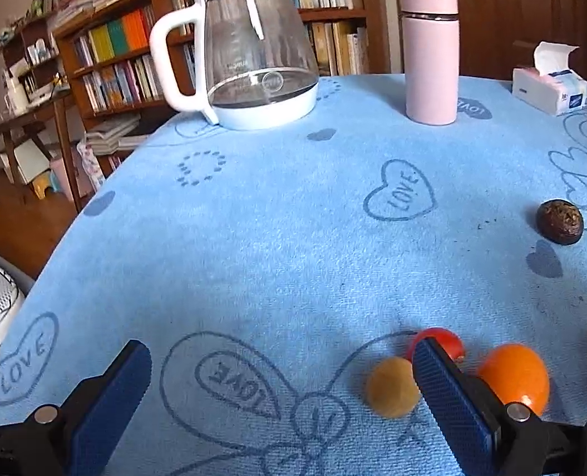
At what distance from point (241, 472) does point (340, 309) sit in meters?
0.102

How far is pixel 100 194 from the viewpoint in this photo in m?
0.307

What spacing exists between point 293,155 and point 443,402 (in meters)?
0.270

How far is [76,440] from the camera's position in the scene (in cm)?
5.8

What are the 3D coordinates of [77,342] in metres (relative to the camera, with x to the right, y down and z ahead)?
(-0.136, 0.065, 0.177)

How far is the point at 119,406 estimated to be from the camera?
83mm

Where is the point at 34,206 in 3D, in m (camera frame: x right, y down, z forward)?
(-2.008, -0.256, 2.105)

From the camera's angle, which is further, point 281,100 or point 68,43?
point 68,43

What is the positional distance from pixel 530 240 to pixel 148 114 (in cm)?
189.4

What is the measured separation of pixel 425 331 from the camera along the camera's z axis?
150mm

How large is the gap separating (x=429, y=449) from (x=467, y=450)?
0.064 metres

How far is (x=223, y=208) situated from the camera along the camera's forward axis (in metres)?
0.268

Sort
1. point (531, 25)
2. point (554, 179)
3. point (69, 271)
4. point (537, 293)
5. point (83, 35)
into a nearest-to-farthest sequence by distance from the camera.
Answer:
point (537, 293) → point (69, 271) → point (554, 179) → point (531, 25) → point (83, 35)

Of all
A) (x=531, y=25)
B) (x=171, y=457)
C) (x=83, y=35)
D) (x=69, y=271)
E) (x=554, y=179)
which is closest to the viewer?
(x=171, y=457)

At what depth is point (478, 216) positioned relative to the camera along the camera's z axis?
0.230m

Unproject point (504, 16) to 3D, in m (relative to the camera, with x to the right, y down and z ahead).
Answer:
(0.722, -0.753, 0.814)

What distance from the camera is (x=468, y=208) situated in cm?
23.8

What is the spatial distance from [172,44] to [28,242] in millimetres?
1566

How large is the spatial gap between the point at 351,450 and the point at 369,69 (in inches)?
43.20

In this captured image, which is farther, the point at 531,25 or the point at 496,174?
the point at 531,25

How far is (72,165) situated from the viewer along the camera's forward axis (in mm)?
1629

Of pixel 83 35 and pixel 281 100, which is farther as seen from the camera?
pixel 83 35

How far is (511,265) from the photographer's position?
0.191 meters
